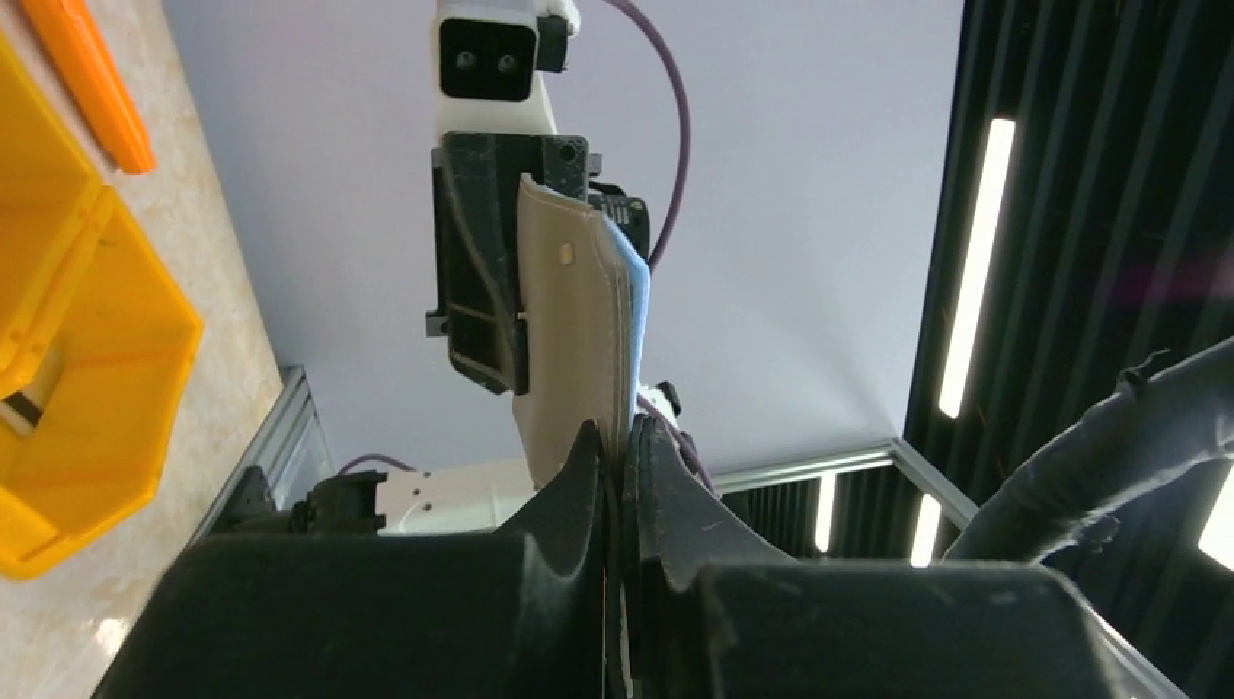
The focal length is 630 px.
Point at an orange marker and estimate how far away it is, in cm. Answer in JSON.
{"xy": [70, 42], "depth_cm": 42.4}
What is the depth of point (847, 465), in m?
1.086
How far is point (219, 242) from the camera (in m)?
0.656
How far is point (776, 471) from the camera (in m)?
1.063
